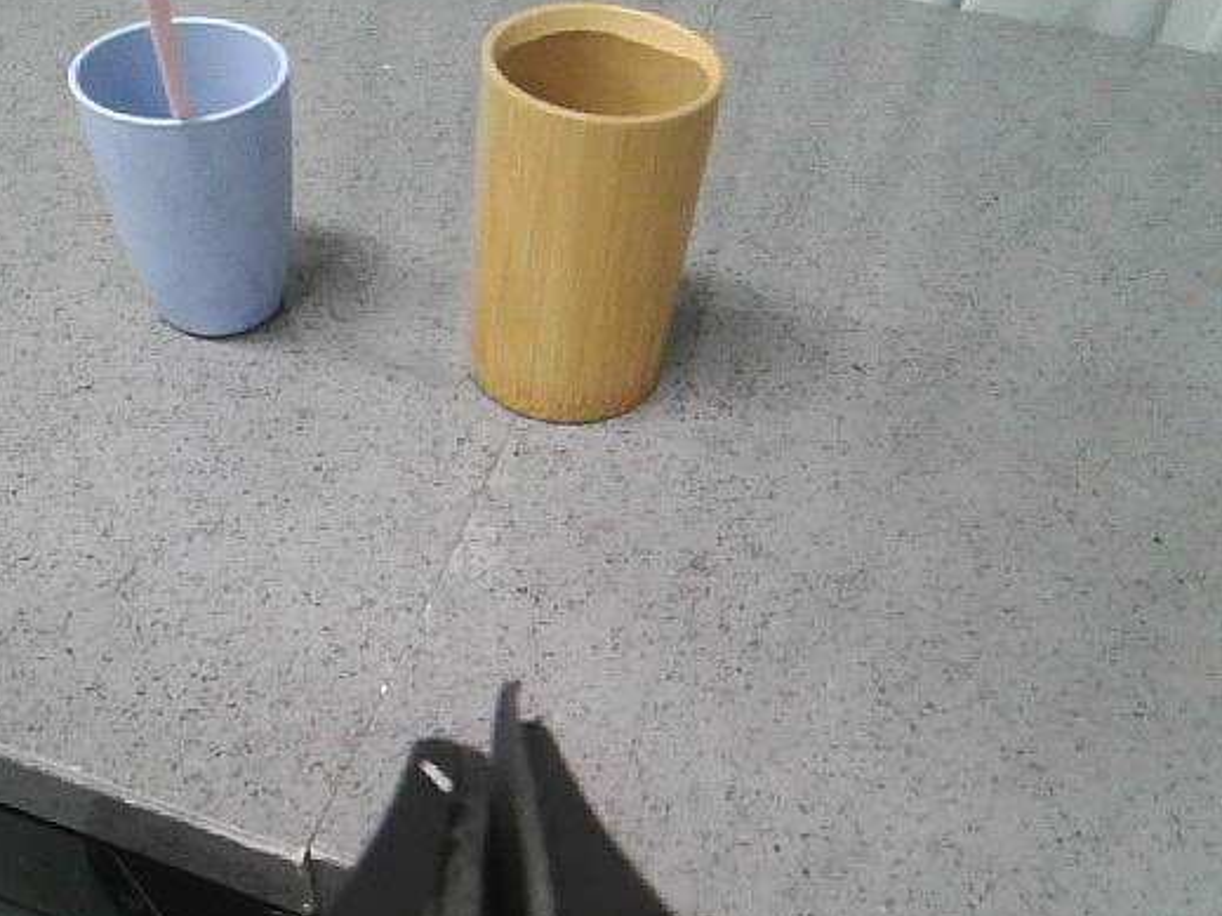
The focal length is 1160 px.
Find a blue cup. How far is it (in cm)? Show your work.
Pixel: (201, 184)
Edge pixels: (103, 181), (291, 174)
Span in the image = sqrt((291 - 103)**2 + (181 - 174)**2) = 188 px
Real span ~ 6.9 cm
Distance = focal length * real span / span in the image = 1160 * 6.9 / 188 = 42.6 cm
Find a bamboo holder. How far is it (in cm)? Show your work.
Pixel: (599, 95)
Edge pixels: (477, 192), (687, 234)
Span in the image = sqrt((687 - 477)**2 + (234 - 192)**2) = 214 px
Real span ~ 7.5 cm
Distance = focal length * real span / span in the image = 1160 * 7.5 / 214 = 40.7 cm
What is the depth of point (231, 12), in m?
0.69
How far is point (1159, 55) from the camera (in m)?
0.68
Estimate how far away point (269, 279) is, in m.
0.47
